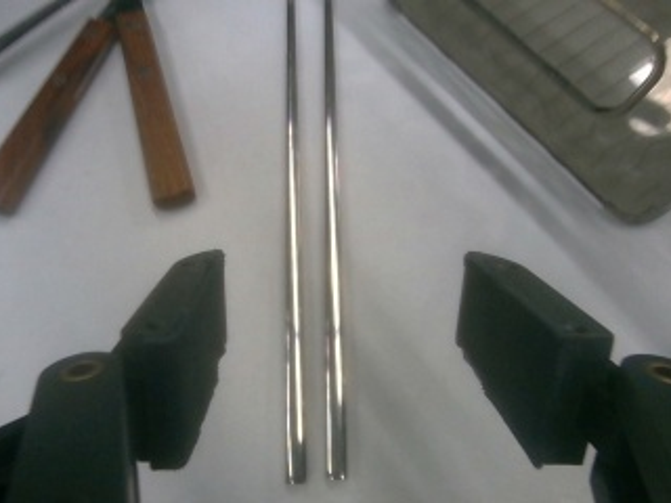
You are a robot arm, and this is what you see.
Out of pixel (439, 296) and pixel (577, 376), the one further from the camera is pixel (439, 296).
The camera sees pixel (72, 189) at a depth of 17 cm.
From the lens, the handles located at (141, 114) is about 18 cm away.
